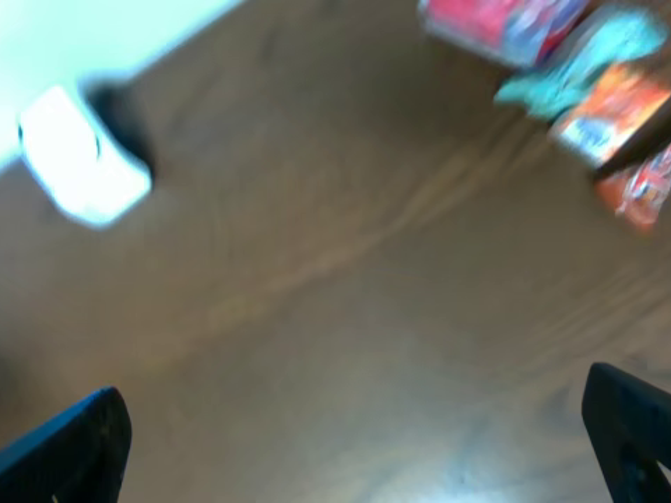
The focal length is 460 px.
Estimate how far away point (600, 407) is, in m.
0.081
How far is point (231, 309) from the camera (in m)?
0.466
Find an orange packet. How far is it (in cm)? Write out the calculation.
Location: (601, 125)
Opposite edges: (575, 150), (645, 76)
Size in the image = sqrt((645 - 575)^2 + (150 - 76)^2) = 102 px
Actual size ≈ 7.9 cm
Depth = focal length * actual size / size in the image = 460 * 7.9 / 102 = 35.6 cm
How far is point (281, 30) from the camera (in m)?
0.516
